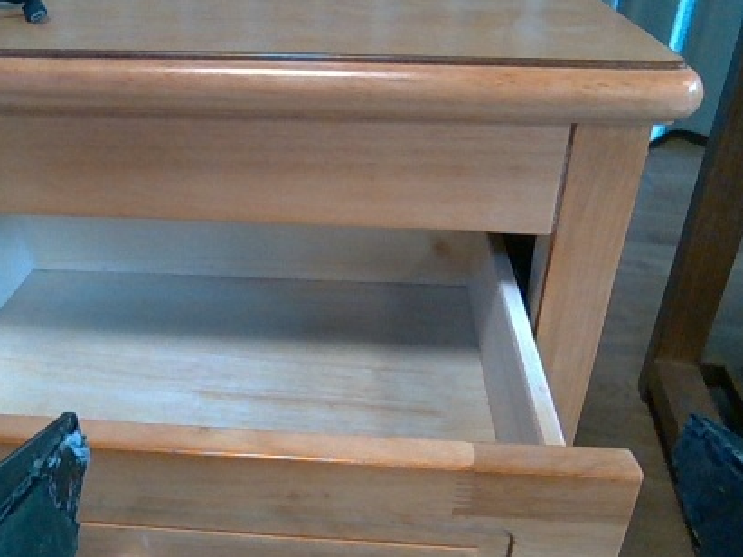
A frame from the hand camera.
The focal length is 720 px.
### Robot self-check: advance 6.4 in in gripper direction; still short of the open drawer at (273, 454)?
No.

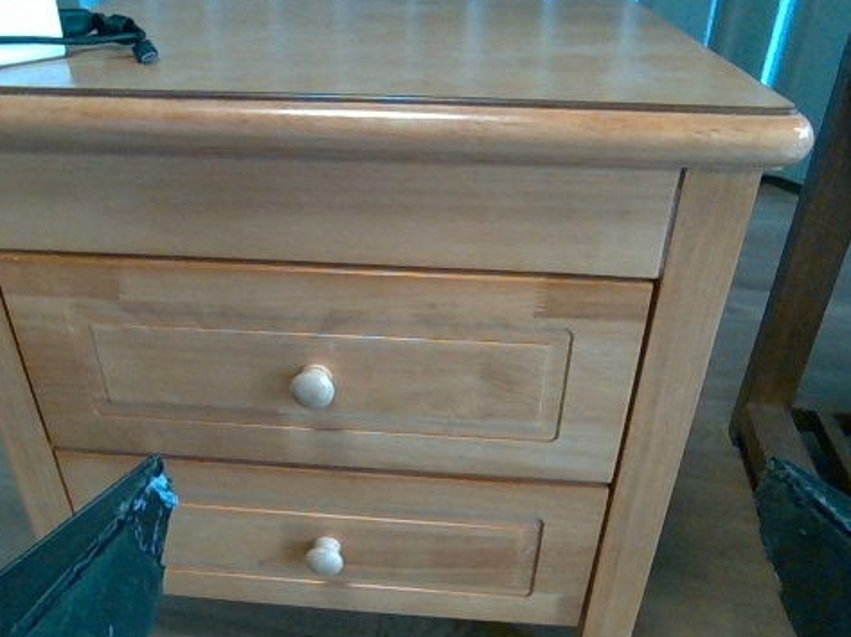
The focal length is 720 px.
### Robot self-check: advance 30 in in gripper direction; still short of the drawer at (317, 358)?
No.

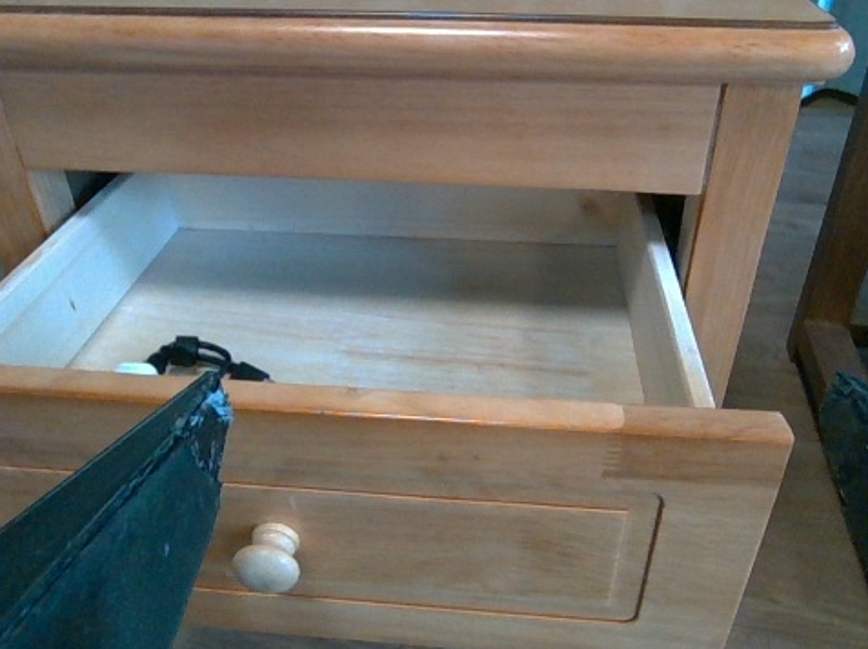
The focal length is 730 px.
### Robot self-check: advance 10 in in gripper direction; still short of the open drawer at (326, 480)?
No.

